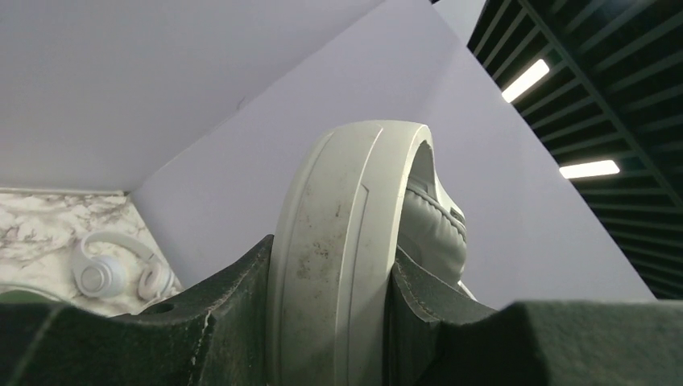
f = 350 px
> am i right that point (x=613, y=131) is further from camera than point (x=151, y=173)
Answer yes or no.
yes
> Guess how far point (x=292, y=330) is from the lens. Answer in mm. Just the number.
108
> Can you see whether point (x=140, y=267) or point (x=630, y=125) is farther from the camera?
point (x=630, y=125)
> Need to know if point (x=526, y=275) is further from the camera than point (x=56, y=269). Answer yes or no.
yes
> Between point (x=140, y=267) and point (x=56, y=269), what's the distance? Answer in mm. Just the number.
191
